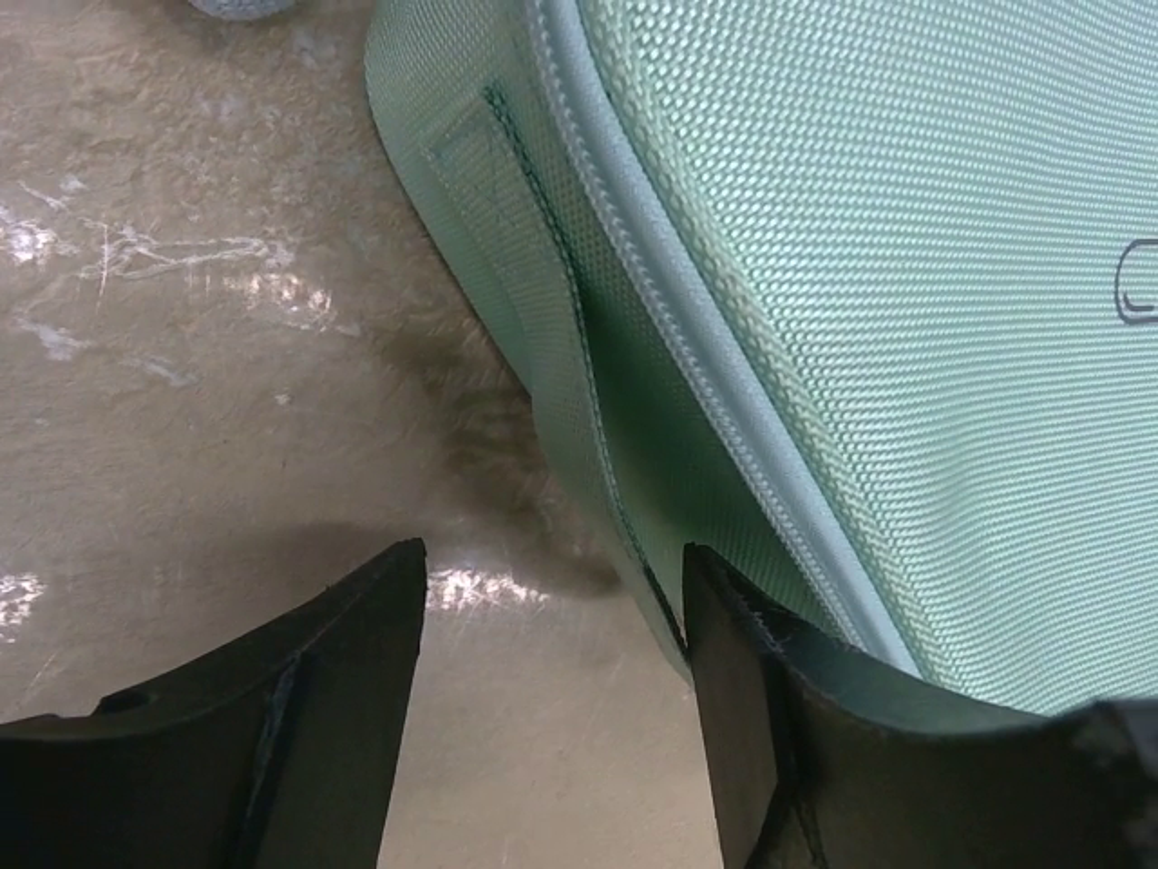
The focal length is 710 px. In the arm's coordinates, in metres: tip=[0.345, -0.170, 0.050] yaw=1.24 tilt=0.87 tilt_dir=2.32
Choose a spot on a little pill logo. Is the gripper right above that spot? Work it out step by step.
Little pill logo: pixel (1128, 299)
Spot straight below the gripper: (485, 522)
Gap right in the image ≈ 0.093 m
Gap up in the image ≈ 0.053 m
Image right, in the arm's axes = (cos(yaw), sin(yaw)) = (cos(1.24), sin(1.24)) = (0.325, 0.946)
Image up, in the arm's axes = (-sin(yaw), cos(yaw)) = (-0.946, 0.325)
Move = gap right · image right + gap up · image up = 0.093 · (0.325, 0.946) + 0.053 · (-0.946, 0.325) = (-0.020, 0.105) m
New position = tip + move = (0.345, -0.170) + (-0.020, 0.105) = (0.325, -0.065) m
Distance to move = √((-0.020)² + 0.105²) = 0.107 m
Lined up (within 0.02 m)? 0.107 ≥ 0.02, so no
